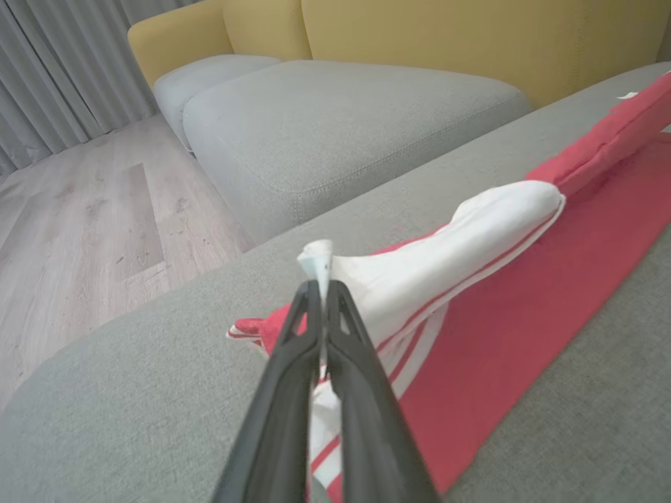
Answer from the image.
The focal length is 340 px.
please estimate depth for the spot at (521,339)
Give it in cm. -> 20.2
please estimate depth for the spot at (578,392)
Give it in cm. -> 17.6
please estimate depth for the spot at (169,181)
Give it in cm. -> 164.0
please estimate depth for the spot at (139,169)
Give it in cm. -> 190.1
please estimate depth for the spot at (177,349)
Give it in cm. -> 27.1
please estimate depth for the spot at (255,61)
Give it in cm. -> 160.8
